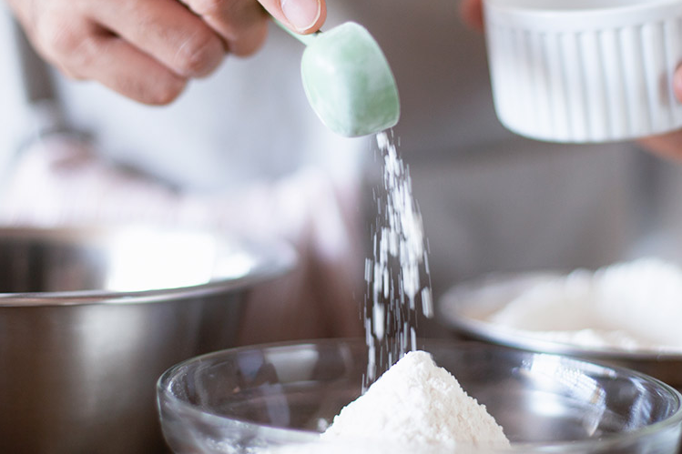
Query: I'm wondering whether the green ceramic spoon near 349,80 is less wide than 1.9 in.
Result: yes
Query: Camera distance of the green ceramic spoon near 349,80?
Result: 18.6 in
